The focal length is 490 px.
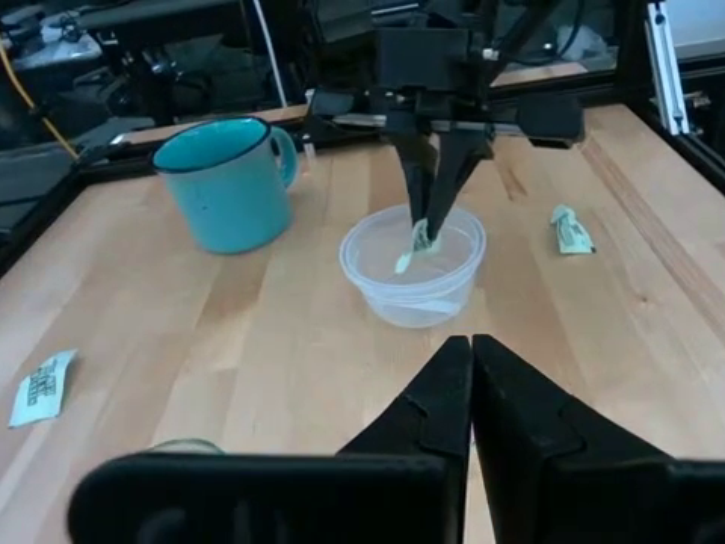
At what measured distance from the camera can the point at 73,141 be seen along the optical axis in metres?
2.855

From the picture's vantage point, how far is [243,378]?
0.361 meters

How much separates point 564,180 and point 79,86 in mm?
3061

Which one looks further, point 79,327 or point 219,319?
point 79,327

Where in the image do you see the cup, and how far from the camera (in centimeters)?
(378, 287), 33.2 centimeters

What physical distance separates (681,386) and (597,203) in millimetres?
211

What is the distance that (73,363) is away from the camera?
0.409 meters

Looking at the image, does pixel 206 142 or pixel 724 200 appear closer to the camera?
pixel 724 200

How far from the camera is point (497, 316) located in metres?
0.355

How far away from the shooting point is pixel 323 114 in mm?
354

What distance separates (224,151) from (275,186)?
66 mm

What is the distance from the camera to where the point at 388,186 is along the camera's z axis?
0.537m

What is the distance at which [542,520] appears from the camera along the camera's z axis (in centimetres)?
5.9

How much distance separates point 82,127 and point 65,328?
2886 mm

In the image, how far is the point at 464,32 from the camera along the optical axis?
10.92 inches

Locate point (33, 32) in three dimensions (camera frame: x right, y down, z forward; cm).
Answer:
(-125.9, -92.5, 202.3)

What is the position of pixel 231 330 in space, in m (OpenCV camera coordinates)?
(-0.103, 0.047, 0.403)

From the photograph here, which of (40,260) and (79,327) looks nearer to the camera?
(79,327)
